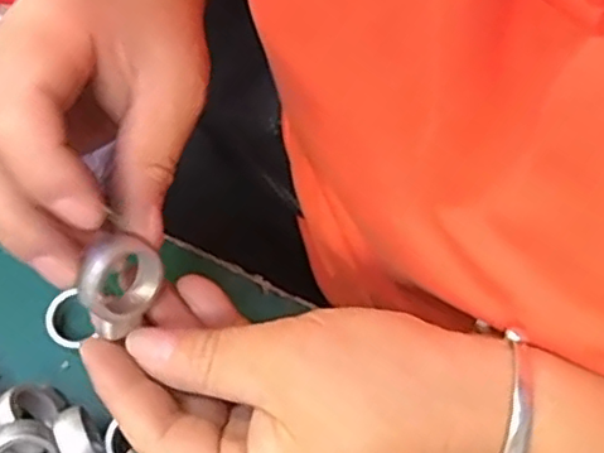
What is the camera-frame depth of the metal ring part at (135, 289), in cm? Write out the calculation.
Edges: (119, 232), (119, 340)
Real size across the view ≈ 3.4 cm
Apparent size = 340 − 232 = 108 px
Focal length ≈ 750 px
Depth = focal length × real size / apparent size = 750 × 3.4 / 108 = 23.6 cm
